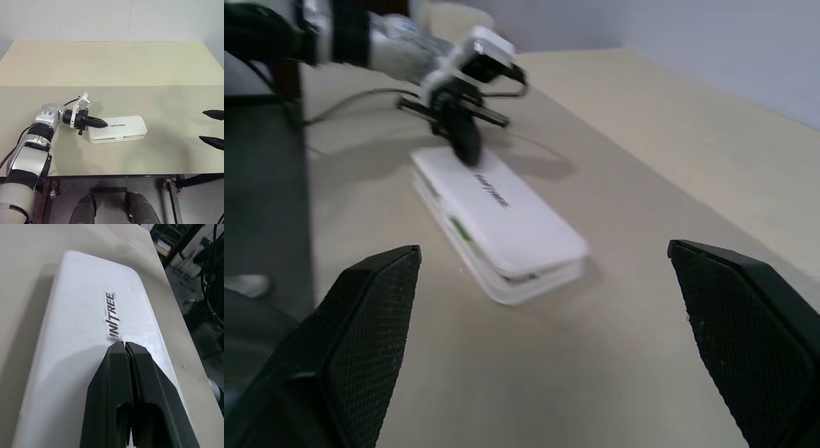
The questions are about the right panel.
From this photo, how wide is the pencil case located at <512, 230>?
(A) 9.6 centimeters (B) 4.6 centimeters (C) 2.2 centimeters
(A) 9.6 centimeters
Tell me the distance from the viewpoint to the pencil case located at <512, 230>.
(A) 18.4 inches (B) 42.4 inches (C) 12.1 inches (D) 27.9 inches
(C) 12.1 inches
